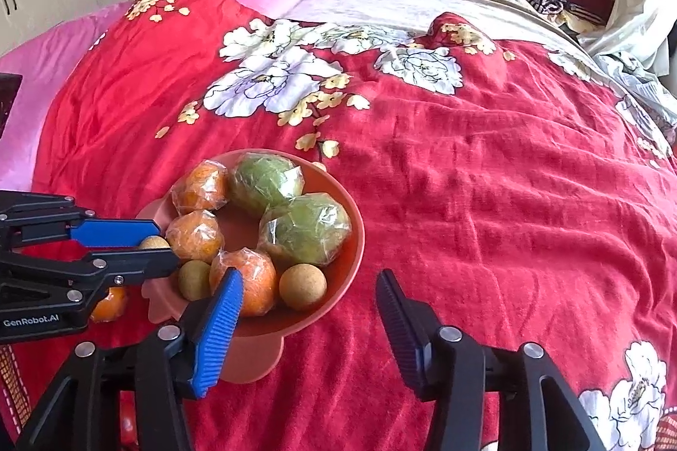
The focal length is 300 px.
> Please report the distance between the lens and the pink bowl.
13.3 cm
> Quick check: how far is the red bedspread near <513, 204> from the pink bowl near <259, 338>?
17.5 cm
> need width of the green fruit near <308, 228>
5.1 cm
